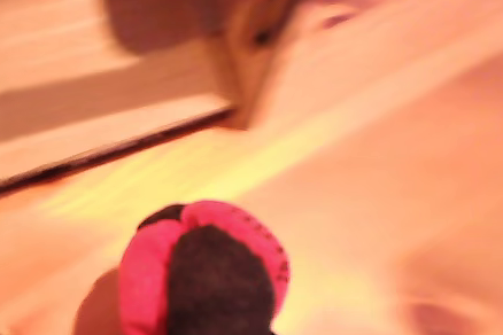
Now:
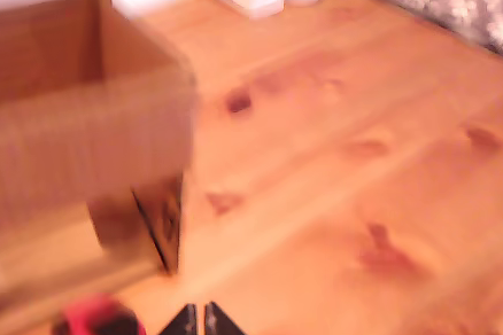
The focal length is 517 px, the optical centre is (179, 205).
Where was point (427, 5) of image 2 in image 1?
out of view
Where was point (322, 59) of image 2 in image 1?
out of view
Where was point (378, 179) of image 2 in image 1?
out of view
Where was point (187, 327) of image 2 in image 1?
on the gripper
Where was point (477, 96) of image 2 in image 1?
out of view
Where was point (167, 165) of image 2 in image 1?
out of view
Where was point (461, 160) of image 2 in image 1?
out of view
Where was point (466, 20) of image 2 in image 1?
out of view
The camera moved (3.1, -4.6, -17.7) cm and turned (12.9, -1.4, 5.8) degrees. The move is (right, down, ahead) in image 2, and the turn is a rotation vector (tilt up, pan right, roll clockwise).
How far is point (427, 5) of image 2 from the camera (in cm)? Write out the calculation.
In image 1: out of view, so can't triangulate
Depth by eye ≈ 66.4 cm
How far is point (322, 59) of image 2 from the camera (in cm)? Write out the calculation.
In image 1: out of view, so can't triangulate
Depth by eye ≈ 58.8 cm
